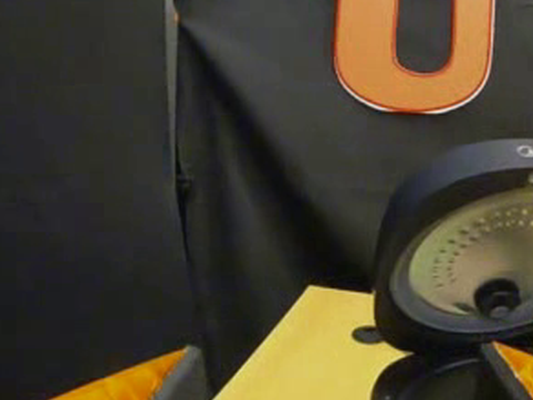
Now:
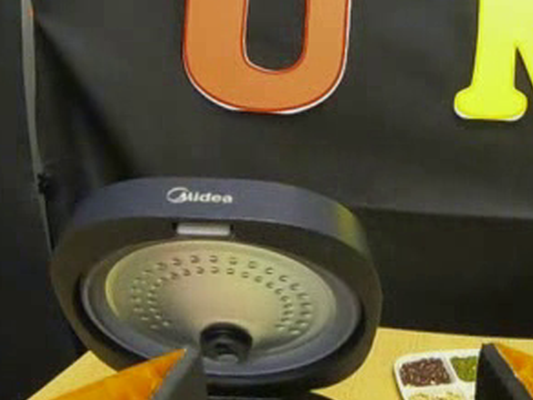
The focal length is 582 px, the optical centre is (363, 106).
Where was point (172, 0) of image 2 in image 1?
[322, 7]
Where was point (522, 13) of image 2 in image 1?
out of view
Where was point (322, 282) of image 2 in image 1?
out of view
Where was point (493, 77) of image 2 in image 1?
out of view
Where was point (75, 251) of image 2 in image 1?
[427, 206]
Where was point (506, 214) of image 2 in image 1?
out of view
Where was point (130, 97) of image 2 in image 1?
[279, 98]
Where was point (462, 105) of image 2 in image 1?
out of view
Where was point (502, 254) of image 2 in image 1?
out of view
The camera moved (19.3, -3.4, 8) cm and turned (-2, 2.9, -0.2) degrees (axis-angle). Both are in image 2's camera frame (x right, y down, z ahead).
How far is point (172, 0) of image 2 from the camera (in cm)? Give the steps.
Same point in image 1: (322, 7)
Lens distortion: too large to triangulate
Estimated depth ≈ 91.0 cm
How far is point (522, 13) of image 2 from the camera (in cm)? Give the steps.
Same point in image 1: out of view, so can't triangulate
Estimated depth ≈ 84.7 cm
